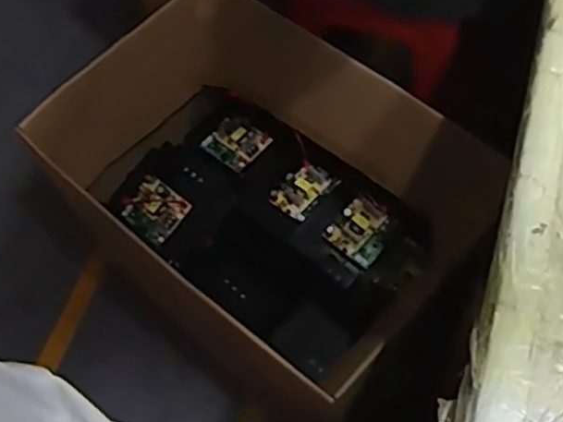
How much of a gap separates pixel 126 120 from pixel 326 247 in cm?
39.6

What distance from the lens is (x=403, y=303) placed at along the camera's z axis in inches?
39.65

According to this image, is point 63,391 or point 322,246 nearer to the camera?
point 63,391

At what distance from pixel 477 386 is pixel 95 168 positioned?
3.013 ft

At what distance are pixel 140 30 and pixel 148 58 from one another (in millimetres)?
60

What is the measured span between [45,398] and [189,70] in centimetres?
102.0

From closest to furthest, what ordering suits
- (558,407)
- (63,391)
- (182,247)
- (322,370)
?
1. (63,391)
2. (558,407)
3. (322,370)
4. (182,247)

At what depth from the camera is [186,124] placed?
1.32 meters

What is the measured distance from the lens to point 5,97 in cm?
180.7

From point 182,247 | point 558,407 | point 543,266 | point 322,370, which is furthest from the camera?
point 182,247

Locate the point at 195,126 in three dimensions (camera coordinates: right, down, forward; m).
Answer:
(-0.157, -0.156, 1.336)

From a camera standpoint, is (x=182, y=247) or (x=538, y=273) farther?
(x=182, y=247)

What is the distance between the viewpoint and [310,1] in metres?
1.16

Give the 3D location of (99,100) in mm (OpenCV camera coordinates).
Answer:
(-287, -175, 1155)

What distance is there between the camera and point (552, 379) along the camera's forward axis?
0.45 metres

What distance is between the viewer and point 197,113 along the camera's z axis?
131.0cm

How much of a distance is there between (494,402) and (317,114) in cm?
75.3

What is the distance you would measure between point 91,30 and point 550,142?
4.708 feet

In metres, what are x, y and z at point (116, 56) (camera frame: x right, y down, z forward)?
(-0.253, -0.238, 1.124)

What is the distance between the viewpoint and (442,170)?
3.449ft

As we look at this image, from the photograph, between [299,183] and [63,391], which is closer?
[63,391]

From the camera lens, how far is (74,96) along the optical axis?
43.87 inches

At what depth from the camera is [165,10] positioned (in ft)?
3.75
